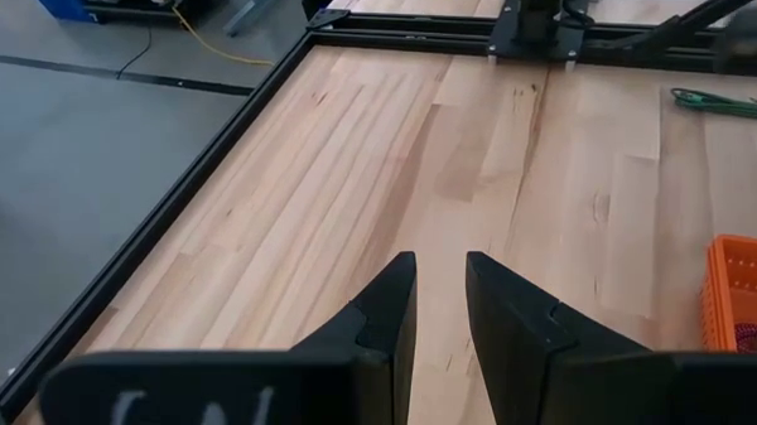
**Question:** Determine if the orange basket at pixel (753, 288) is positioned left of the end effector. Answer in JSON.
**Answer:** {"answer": false}

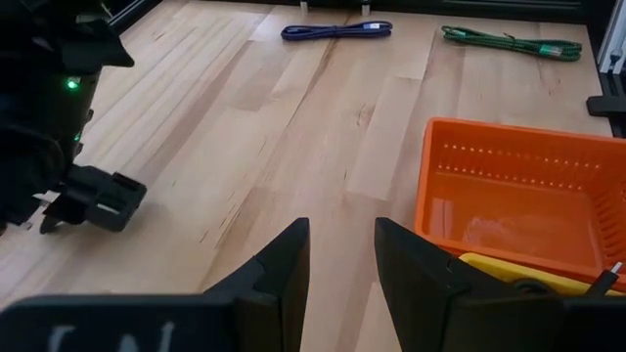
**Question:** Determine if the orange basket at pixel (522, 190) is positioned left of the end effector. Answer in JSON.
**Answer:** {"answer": false}

